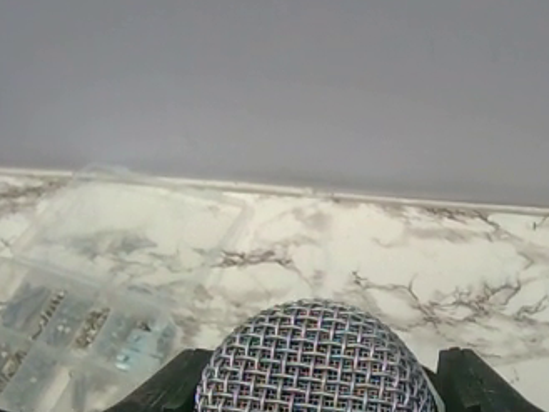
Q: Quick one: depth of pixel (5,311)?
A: 66.6 cm
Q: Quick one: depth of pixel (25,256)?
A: 70.8 cm
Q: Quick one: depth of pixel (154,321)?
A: 61.5 cm
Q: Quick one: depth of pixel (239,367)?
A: 11.5 cm
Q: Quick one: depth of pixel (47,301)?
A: 65.9 cm
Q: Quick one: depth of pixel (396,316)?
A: 55.7 cm
